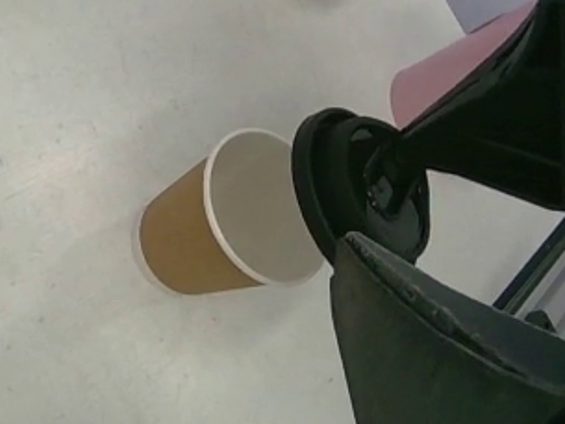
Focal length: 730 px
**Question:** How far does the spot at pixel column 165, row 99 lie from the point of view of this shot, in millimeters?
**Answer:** ~485 millimeters

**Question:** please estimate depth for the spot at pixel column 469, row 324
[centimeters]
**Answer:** ~10.0 centimeters

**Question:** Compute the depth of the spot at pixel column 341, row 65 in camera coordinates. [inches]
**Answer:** ~24.9 inches

